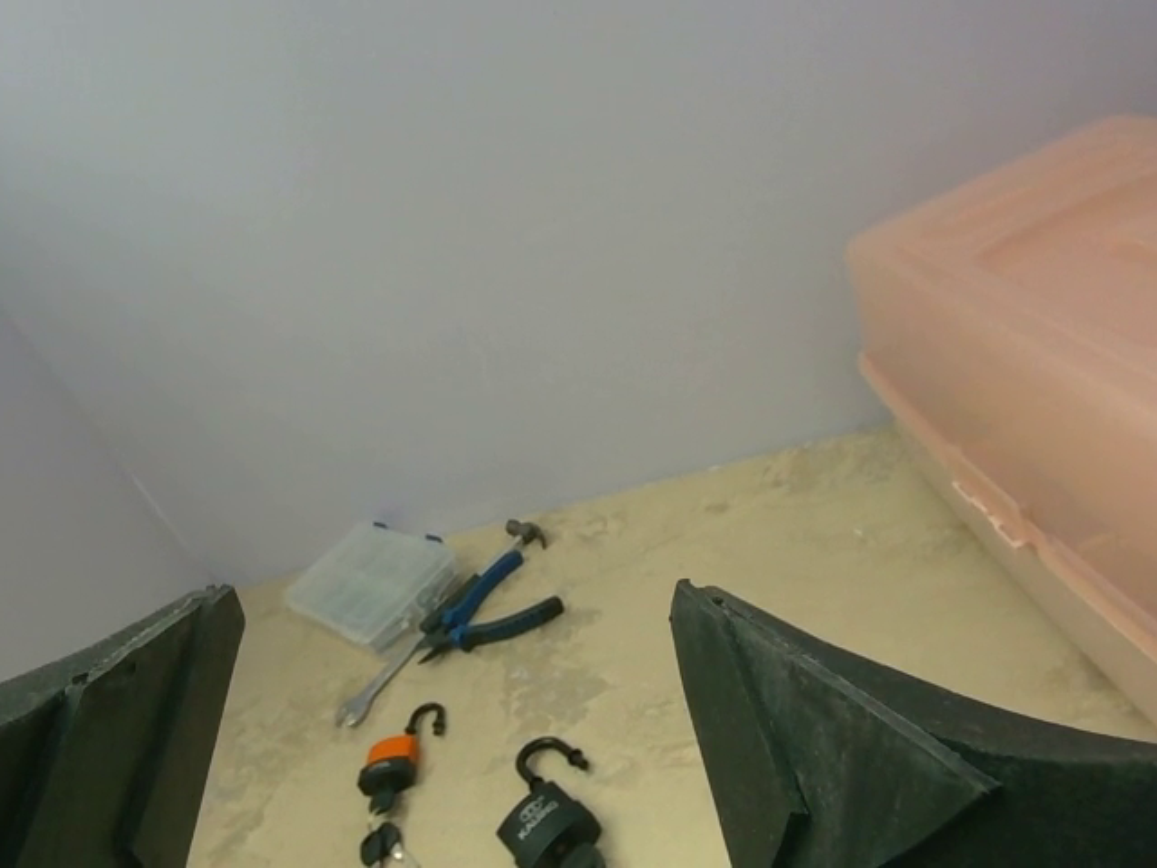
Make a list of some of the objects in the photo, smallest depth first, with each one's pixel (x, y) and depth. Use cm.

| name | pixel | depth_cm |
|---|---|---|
| blue handled pliers | [452, 628] | 75.9 |
| clear plastic case | [376, 584] | 84.7 |

